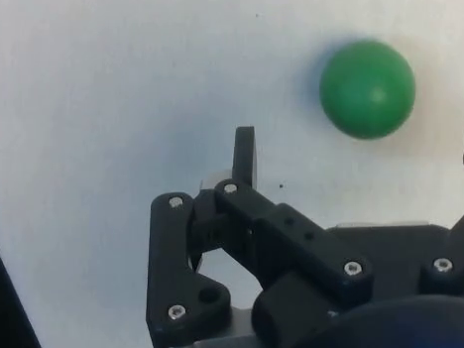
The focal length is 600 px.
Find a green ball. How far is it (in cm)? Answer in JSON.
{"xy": [368, 83], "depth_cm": 25.7}
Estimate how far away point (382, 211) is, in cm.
35.1
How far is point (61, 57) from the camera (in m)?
0.30
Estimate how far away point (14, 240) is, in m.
0.38
